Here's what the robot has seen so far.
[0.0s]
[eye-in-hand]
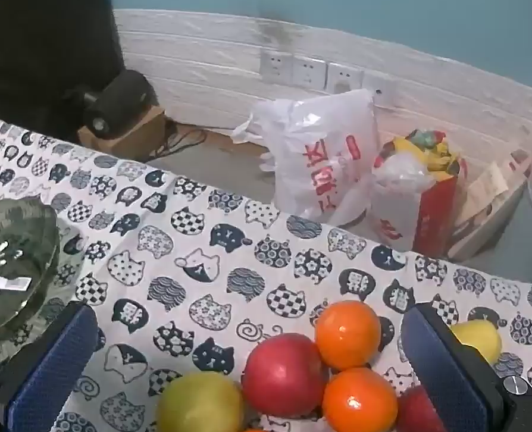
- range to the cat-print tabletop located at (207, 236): 41.8 cm
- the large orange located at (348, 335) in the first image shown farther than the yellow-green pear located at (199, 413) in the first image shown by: 5.2 cm
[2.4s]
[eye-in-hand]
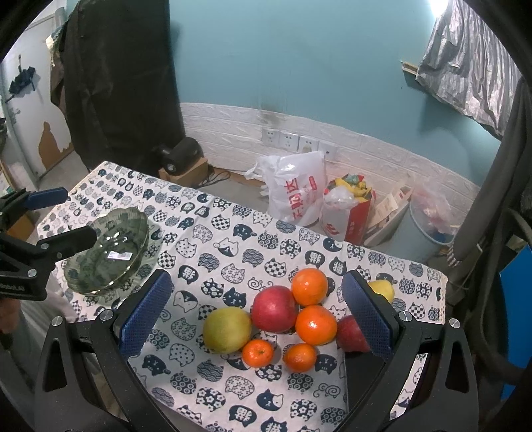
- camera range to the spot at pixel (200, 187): 110.9 cm
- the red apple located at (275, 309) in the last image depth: 26.5 cm
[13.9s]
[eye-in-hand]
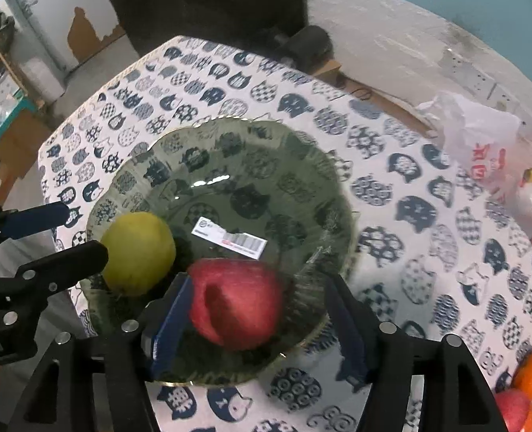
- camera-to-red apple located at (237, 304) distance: 13.3 cm
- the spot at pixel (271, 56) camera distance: 68.7 cm
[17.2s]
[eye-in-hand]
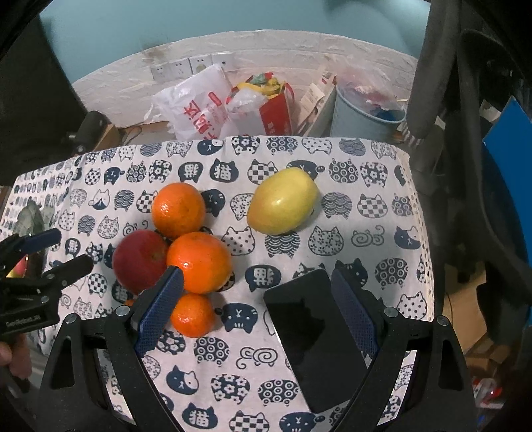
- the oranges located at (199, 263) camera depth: 17.6 cm
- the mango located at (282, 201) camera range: 19.1 cm
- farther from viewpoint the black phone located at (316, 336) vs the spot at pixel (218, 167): the spot at pixel (218, 167)
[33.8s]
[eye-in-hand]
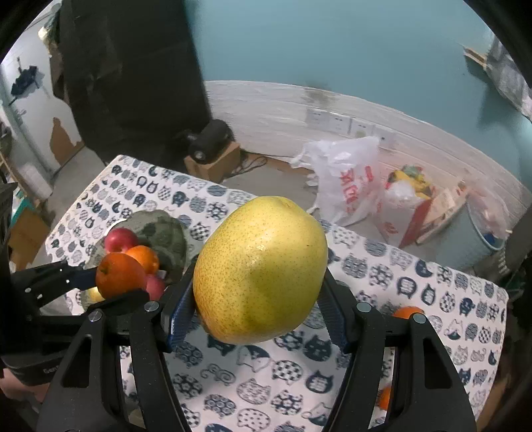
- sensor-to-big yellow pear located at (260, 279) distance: 7.0 cm
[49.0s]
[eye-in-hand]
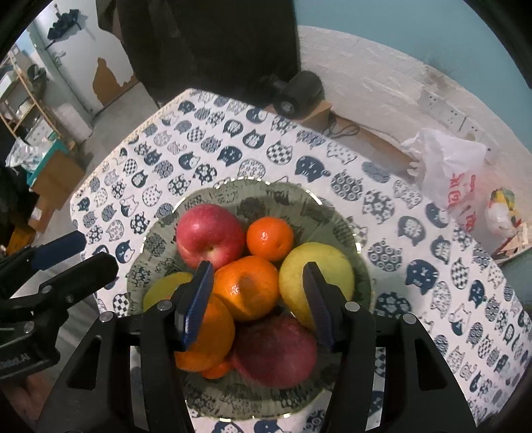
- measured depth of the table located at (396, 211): 20.5 cm
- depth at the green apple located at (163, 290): 17.3 cm
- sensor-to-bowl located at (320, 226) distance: 21.8 cm
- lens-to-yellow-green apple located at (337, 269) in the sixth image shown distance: 14.3 cm
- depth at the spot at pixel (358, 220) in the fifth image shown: 74.0 cm
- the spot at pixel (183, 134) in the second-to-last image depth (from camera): 84.9 cm
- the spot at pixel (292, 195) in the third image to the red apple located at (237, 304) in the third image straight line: 13.8 cm
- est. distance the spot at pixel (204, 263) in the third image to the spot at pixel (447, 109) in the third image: 65.3 cm
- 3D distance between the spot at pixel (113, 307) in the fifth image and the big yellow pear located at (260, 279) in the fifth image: 12.1 cm
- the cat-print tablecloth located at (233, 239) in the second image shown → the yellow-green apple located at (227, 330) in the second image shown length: 19.5 cm
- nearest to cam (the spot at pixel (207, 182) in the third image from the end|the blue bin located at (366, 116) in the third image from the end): the spot at pixel (207, 182) in the third image from the end
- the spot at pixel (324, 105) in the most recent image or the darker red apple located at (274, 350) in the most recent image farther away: the spot at pixel (324, 105) in the most recent image
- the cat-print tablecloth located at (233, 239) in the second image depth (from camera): 40.9 cm
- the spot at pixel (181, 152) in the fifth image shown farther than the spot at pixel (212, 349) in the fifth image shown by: 66.9 cm
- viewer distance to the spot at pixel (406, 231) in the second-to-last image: 53.7 cm
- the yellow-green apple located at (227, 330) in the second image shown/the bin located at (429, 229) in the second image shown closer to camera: the yellow-green apple
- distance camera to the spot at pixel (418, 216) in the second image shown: 54.7 cm
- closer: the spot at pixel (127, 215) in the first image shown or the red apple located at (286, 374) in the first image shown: the red apple located at (286, 374) in the first image shown
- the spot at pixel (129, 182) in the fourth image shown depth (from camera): 27.5 cm
